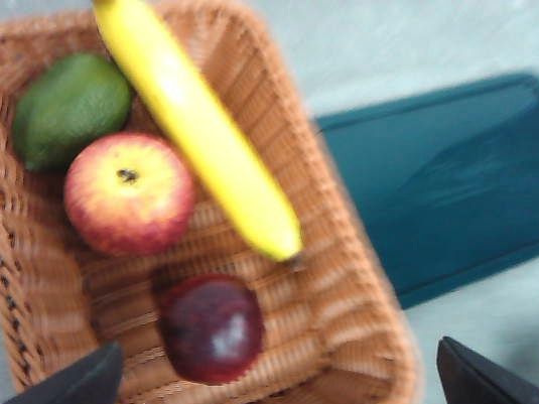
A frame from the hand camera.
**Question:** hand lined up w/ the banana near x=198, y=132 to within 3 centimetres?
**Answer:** No

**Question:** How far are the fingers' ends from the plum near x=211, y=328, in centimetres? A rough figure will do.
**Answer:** About 12 centimetres from the plum near x=211, y=328.

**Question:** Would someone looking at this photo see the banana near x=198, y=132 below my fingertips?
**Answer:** No.

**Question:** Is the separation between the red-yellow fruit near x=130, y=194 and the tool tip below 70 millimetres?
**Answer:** No

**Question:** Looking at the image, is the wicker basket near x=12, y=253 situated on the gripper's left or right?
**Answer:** It's left for the wicker basket near x=12, y=253.

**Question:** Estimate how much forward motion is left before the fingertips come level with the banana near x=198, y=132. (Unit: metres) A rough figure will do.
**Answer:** Estimated 0.18 metres.

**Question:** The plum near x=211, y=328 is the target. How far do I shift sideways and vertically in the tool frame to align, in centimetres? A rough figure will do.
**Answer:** Shift 4 centimetres left and 5 centimetres down.

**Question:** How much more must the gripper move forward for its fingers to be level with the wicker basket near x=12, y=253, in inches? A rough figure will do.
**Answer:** Roughly 4 inches.

